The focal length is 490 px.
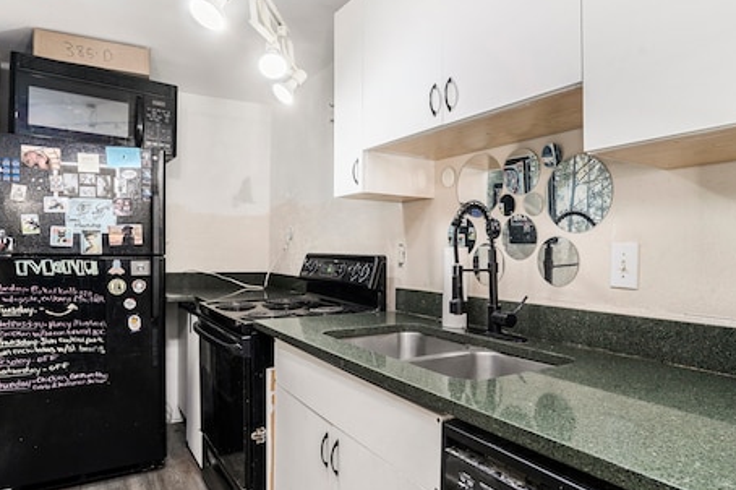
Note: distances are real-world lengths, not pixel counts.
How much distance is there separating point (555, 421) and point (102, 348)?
94.8 inches

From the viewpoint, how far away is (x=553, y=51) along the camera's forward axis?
1.14 m

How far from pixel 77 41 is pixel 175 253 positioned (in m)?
1.42

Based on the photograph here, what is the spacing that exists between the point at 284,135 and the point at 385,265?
1.65 meters

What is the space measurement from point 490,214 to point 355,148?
586 mm

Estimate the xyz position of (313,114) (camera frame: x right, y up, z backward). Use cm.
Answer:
(-33, 82, -312)

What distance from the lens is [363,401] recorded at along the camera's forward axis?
127 centimetres

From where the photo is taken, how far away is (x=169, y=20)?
7.89ft

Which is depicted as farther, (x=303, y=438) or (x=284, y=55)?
(x=284, y=55)

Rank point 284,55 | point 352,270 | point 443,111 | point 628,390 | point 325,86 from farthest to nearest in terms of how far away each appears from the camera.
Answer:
point 325,86 → point 352,270 → point 284,55 → point 443,111 → point 628,390

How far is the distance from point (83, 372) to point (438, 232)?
6.21ft

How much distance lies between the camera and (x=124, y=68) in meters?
2.74

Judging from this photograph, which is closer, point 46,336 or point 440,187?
point 440,187

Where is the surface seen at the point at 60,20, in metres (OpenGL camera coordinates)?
(-1.46, 1.07, -2.46)

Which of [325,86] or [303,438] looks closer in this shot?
[303,438]

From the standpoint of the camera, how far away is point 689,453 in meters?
0.68

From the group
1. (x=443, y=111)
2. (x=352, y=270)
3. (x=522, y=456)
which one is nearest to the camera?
(x=522, y=456)

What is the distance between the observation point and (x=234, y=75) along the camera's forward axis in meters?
3.13

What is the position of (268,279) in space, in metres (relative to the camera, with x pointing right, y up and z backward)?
(-0.73, -0.26, -3.69)

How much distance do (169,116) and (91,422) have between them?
1.67 m

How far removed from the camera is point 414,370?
117cm

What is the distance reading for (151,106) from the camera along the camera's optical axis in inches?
111

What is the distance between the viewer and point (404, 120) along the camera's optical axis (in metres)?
1.65
